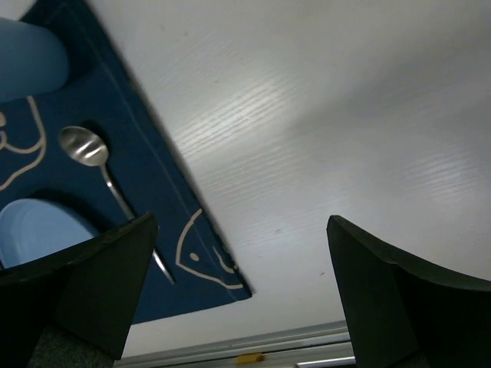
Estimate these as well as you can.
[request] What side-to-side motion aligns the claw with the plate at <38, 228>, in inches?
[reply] left by 11 inches
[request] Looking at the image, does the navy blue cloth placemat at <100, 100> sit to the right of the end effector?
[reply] no
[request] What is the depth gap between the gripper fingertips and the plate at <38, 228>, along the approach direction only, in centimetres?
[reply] 13 centimetres
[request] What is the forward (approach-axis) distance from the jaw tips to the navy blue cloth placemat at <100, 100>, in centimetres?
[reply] 18 centimetres
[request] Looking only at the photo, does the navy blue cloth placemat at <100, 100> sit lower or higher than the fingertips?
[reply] higher
